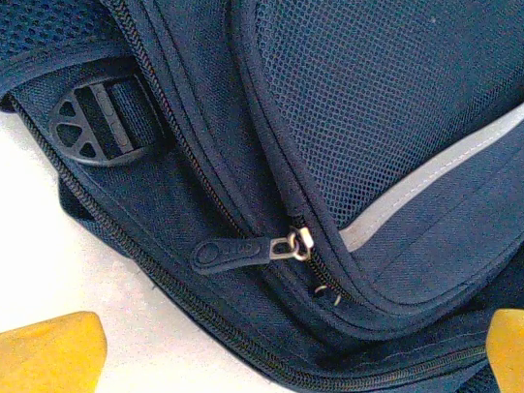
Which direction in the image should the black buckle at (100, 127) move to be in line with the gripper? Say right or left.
right
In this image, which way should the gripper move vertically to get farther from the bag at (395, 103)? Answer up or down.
down
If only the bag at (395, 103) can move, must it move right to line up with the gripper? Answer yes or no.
no
